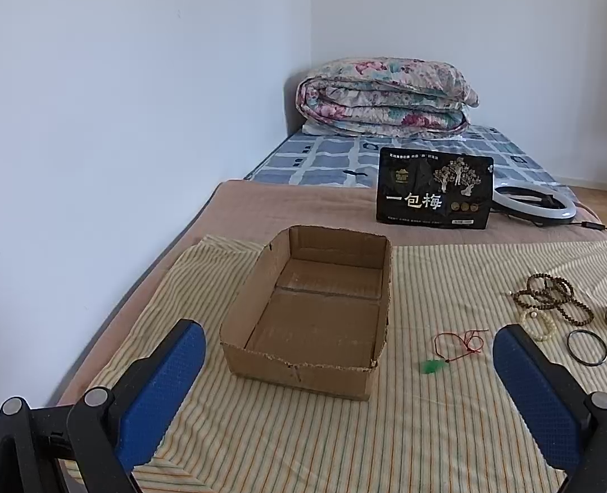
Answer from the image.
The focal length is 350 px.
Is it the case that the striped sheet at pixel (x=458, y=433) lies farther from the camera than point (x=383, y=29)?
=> No
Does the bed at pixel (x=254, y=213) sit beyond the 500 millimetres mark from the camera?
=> Yes
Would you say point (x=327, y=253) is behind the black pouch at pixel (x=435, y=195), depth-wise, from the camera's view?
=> No
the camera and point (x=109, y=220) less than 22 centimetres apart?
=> No
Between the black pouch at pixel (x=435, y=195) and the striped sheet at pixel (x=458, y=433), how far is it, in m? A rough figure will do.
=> Roughly 0.47 metres
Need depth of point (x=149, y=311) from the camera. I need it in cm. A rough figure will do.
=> Roughly 48 centimetres
